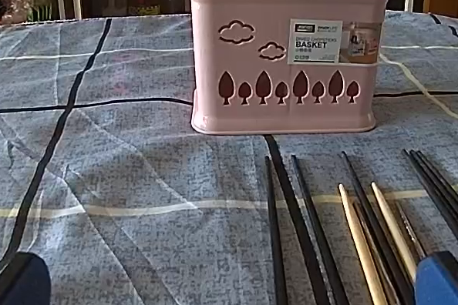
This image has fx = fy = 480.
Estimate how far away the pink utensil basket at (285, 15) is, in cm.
34.9
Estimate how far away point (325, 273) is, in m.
0.224
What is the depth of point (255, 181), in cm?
29.9
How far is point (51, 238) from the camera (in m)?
0.242
